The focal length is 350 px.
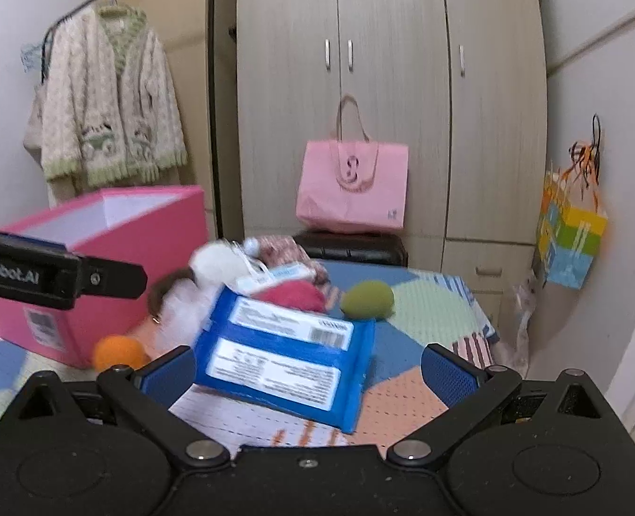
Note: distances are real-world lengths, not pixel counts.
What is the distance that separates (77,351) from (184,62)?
4.269 feet

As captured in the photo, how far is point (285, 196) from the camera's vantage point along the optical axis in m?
1.177

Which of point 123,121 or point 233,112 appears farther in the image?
point 233,112

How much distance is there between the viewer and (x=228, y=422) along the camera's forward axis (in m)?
0.218

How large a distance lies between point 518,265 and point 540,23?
86.7 centimetres

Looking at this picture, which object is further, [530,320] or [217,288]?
[530,320]

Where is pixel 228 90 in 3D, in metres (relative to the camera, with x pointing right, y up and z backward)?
(-0.363, 0.695, -1.306)

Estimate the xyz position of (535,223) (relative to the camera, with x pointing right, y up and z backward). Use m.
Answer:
(0.754, 0.124, -1.044)

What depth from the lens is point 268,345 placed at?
244 mm

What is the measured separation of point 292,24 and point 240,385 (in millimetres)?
1141

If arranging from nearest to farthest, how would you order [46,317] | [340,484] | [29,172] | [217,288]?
[340,484] < [46,317] < [217,288] < [29,172]

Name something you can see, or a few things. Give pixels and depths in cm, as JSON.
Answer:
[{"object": "colourful gift bag", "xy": [571, 237], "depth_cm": 64.0}, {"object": "pink box", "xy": [148, 247], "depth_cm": 34.7}, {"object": "orange ball", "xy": [118, 352], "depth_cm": 23.7}, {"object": "blue wipes pack", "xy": [285, 362], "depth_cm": 23.5}]

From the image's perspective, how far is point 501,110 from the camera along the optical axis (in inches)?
37.24

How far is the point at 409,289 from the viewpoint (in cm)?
42.6

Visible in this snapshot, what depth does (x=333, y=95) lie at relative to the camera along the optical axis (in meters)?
1.037

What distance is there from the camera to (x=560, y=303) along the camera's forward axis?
2.778 ft

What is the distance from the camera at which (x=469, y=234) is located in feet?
3.627

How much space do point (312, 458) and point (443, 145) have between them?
1121 millimetres
